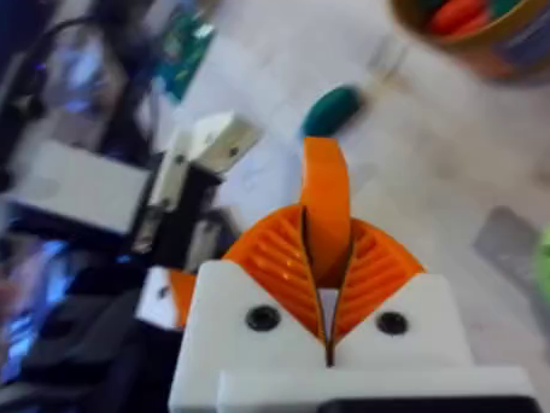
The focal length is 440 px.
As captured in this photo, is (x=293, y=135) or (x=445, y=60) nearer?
(x=445, y=60)

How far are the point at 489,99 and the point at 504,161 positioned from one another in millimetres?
62

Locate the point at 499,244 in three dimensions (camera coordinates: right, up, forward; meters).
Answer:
(0.181, -0.031, 0.339)

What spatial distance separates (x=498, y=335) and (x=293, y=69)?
0.44m

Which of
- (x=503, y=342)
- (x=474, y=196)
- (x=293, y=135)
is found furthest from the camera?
(x=293, y=135)

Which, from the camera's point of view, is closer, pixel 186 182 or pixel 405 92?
pixel 186 182

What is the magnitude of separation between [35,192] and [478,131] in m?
0.37

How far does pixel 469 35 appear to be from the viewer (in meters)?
0.29

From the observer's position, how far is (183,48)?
945 millimetres

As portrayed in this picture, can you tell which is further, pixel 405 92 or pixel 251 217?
pixel 251 217

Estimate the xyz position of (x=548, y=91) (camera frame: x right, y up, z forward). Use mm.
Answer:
(222, 94, 337)

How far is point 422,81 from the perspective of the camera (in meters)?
0.44

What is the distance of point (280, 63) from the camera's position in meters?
0.65

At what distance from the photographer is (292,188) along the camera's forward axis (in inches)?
22.05

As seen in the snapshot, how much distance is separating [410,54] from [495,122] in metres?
0.14

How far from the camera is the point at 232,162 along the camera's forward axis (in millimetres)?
402

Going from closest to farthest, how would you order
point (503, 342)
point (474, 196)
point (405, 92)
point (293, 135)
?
point (503, 342) < point (474, 196) < point (405, 92) < point (293, 135)

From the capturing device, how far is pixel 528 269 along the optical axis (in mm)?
317

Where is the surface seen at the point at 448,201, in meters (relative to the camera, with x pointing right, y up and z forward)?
(0.156, 0.005, 0.385)

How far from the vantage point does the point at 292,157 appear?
1.888 feet

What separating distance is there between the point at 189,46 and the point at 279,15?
29.7 centimetres

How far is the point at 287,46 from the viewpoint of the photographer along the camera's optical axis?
25.35 inches

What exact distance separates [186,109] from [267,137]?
0.970ft
